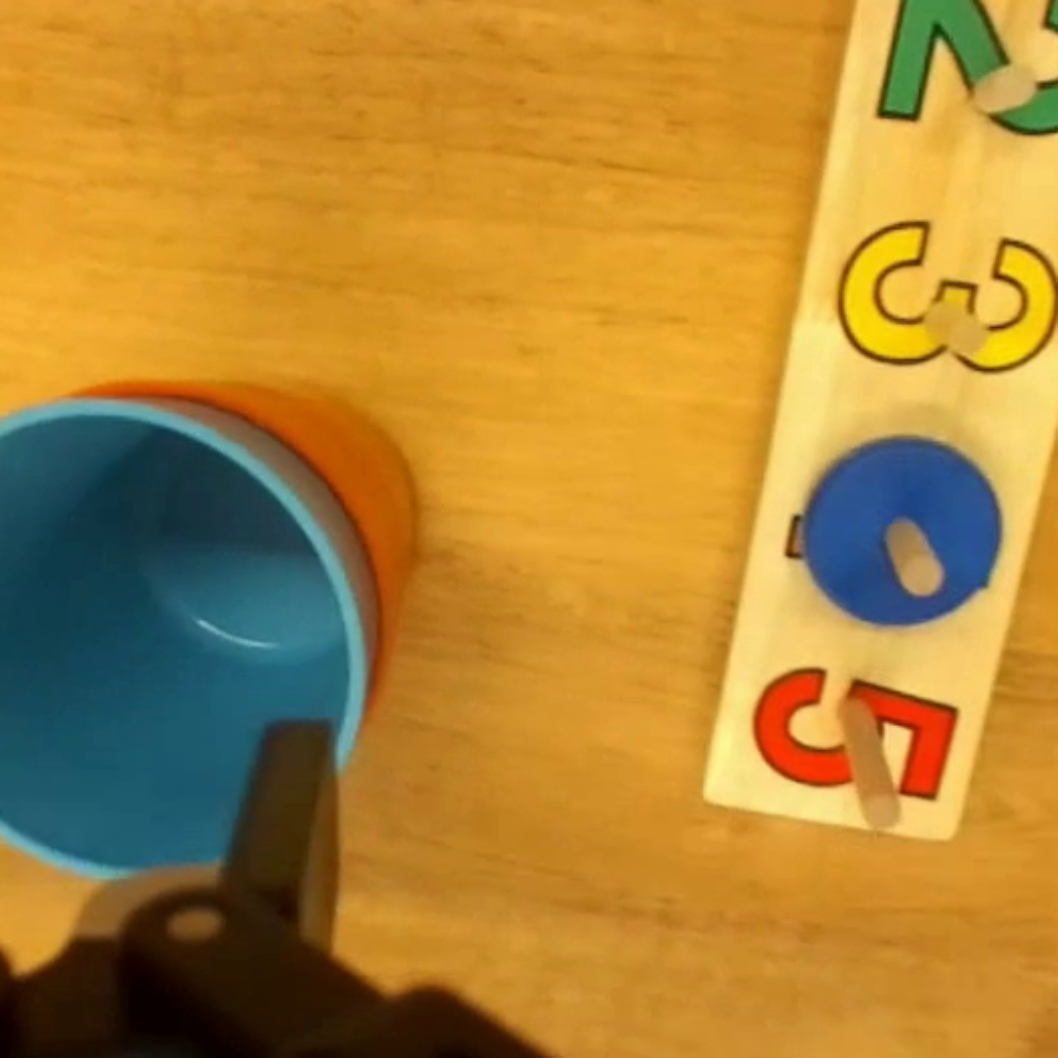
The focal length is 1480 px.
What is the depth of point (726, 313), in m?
0.30
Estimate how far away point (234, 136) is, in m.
0.31
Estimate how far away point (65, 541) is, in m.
0.30
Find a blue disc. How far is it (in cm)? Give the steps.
Location: (899, 476)
Edge pixels: (812, 576), (990, 486)
Size in the image = sqrt((990 - 812)^2 + (576 - 486)^2) = 199 px
Real size: about 3.8 cm
Depth = focal length * real size / size in the image = 1480 * 3.8 / 199 = 28.3 cm
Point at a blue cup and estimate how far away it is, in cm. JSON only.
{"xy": [127, 577], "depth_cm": 32.5}
